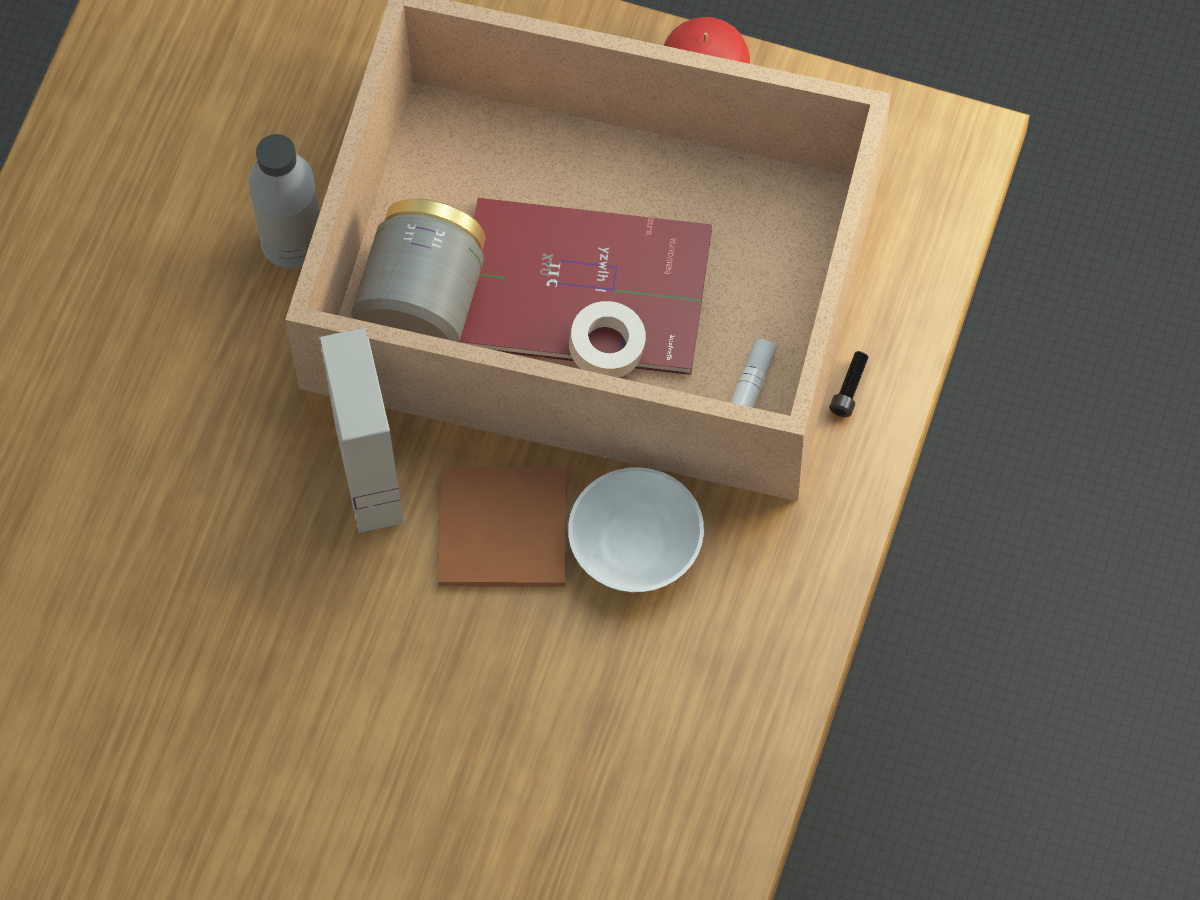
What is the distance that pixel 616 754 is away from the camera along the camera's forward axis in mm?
2792

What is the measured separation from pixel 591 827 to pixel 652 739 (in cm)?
8.3

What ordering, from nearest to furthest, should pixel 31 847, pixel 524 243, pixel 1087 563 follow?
pixel 31 847, pixel 524 243, pixel 1087 563

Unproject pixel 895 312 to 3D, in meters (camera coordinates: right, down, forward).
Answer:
(0.233, -0.108, 2.944)

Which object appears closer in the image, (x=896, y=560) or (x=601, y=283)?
(x=601, y=283)

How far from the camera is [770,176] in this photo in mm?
2993

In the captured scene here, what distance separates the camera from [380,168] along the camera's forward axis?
298.2cm

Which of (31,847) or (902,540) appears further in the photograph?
(902,540)

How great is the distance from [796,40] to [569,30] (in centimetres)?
95.8

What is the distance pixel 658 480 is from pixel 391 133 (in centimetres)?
37.4

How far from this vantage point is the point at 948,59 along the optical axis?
12.569 feet

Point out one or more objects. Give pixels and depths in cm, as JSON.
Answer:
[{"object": "box", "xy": [362, 429], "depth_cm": 272.1}]

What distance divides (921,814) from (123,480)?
3.121ft

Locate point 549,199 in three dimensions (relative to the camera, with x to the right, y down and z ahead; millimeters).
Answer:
(-40, -200, 2987)

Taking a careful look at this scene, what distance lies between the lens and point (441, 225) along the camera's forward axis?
9.455 feet

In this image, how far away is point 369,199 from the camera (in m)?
2.965

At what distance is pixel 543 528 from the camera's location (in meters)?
2.861

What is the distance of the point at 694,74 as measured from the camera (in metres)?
2.911
